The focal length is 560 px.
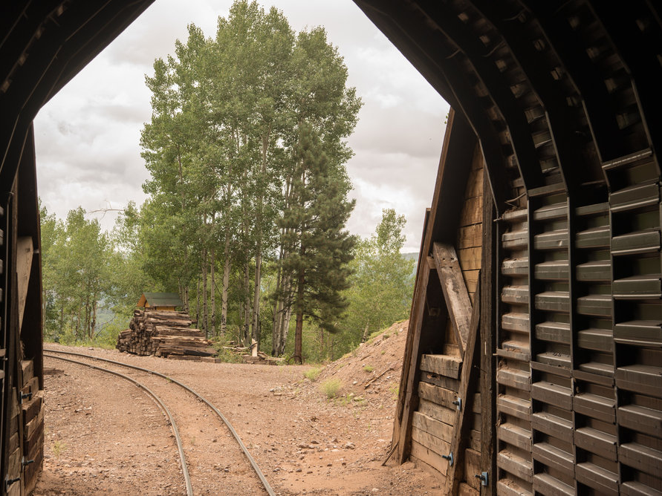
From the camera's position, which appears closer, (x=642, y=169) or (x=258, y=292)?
(x=642, y=169)

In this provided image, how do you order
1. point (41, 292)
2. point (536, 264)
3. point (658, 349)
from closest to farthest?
point (658, 349), point (536, 264), point (41, 292)

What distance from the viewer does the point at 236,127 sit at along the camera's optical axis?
31.3 metres

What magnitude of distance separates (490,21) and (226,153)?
2835 centimetres

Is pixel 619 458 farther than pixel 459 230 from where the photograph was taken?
No

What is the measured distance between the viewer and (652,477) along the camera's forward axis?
3.55 m

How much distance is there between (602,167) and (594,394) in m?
1.69

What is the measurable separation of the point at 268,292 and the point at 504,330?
2906cm

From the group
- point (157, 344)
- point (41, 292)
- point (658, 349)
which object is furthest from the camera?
point (157, 344)

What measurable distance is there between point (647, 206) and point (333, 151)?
3081 centimetres

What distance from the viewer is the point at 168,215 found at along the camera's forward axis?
3339cm

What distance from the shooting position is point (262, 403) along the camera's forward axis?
48.7ft

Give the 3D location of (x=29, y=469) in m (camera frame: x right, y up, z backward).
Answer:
(-3.69, -2.71, -6.71)

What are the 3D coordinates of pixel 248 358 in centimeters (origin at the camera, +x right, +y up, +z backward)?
(-388, -518, -2604)

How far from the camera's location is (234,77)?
30938 mm

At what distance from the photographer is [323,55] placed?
3341cm

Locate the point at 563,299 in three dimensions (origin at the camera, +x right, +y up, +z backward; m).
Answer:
(1.91, -0.43, -4.63)

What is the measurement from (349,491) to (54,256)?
53.4 meters

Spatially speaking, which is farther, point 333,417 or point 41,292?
point 333,417

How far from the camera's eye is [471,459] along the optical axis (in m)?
6.50

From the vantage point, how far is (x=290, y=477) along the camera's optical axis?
8.68m

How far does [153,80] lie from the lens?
3324 cm

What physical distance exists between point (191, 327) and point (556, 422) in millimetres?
24337
